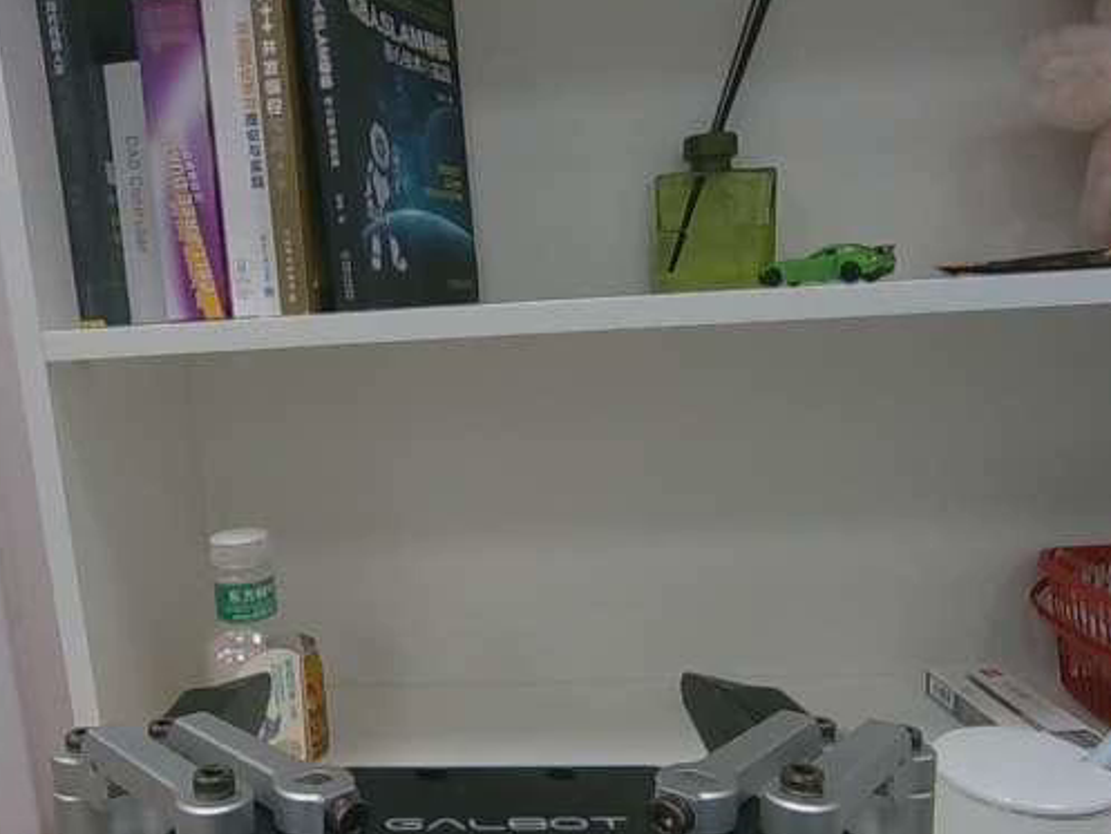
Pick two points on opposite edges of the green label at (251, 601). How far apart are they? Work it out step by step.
Physical size ≈ 3.6 cm
Opposite edges: (218, 605), (276, 598)
Apparent size = √((276 − 218)² + (605 − 598)²) = 58 px
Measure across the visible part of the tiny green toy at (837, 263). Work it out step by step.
Physical size ≈ 7.4 cm
Opposite edges: (767, 267), (894, 261)
Apparent size = √((894 − 767)² + (267 − 261)²) = 127 px
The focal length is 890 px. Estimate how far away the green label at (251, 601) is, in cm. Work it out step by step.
Distance from the camera = focal length × physical size ÷ apparent size = 890 × 3.6 ÷ 58 = 55.2 cm
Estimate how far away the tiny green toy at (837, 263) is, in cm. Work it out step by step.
Distance from the camera = focal length × physical size ÷ apparent size = 890 × 7.4 ÷ 127 = 51.9 cm
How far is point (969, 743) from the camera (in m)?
0.454
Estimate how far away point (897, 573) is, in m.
0.724
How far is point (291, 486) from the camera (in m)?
0.746
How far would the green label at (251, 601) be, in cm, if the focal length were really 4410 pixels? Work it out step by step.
Distance from the camera = focal length × physical size ÷ apparent size = 4410 × 3.6 ÷ 58 = 273.7 cm
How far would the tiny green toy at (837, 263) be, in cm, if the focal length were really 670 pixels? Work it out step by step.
Distance from the camera = focal length × physical size ÷ apparent size = 670 × 7.4 ÷ 127 = 39.0 cm
